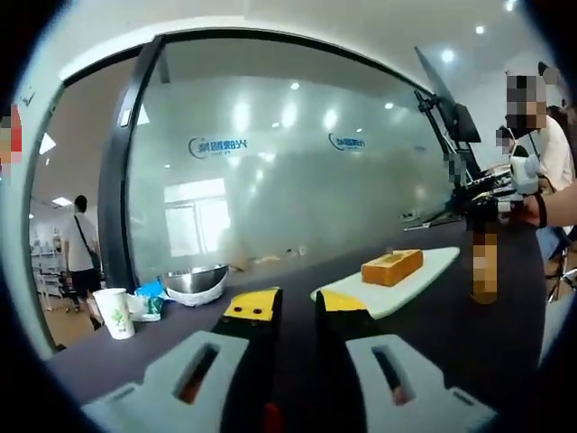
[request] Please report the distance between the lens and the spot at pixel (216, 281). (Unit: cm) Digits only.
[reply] 39.3
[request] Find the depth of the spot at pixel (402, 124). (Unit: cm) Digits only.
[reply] 127.1
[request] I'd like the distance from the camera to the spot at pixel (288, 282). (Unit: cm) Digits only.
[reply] 50.2
